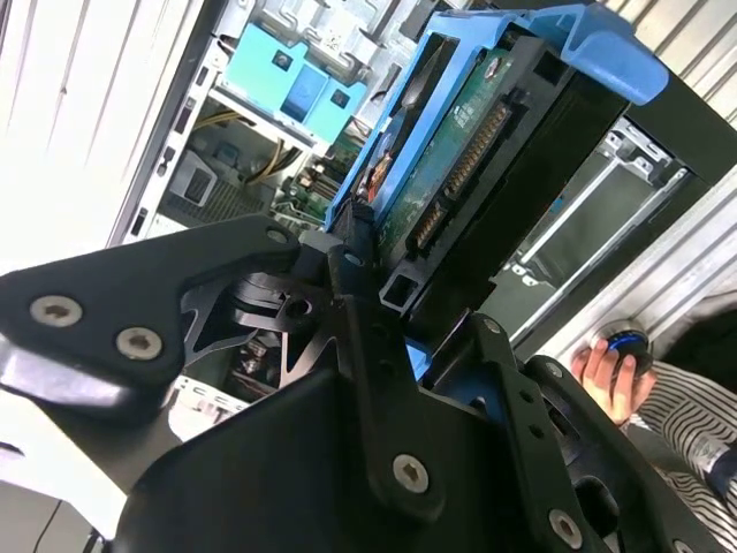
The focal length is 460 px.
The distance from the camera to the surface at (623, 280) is 58.6cm.
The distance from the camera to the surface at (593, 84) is 9.8cm.
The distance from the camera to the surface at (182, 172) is 33.4cm.
